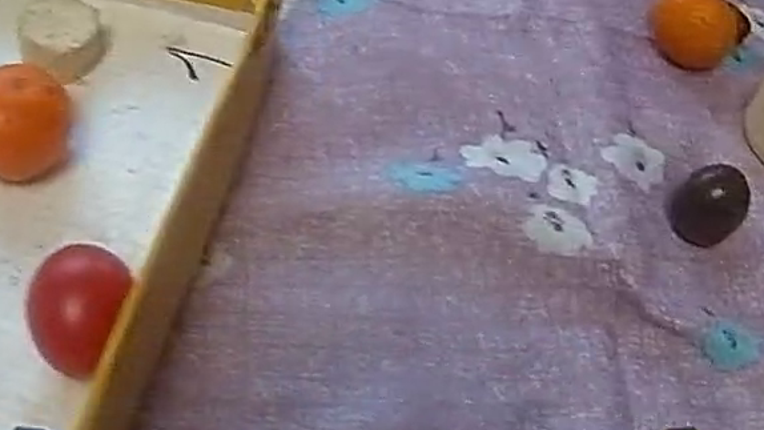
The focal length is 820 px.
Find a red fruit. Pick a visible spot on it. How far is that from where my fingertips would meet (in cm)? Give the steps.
Where the fingertips would meet: at (348, 428), depth ≈ 13.1 cm
Red fruit: at (77, 292), depth ≈ 18.4 cm
Forward = object depth − fingertip depth = 18.4 − 13.1 = 5.3 cm
Right of the fingertips ≈ -6.3 cm
Down from the fingertips ≈ -1.7 cm
Total distance = √(forward² + right² + down²) = √(5.3² + (-6.3)² + (-1.7)²) = 8.4 cm
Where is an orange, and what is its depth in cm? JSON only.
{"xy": [17, 111], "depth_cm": 21.7}
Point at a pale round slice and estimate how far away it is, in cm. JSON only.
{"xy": [63, 32], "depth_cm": 25.6}
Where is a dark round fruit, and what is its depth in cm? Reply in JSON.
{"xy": [712, 201], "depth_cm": 24.0}
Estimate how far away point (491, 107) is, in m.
0.28
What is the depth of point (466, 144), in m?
0.26
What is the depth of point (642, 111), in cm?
28.5
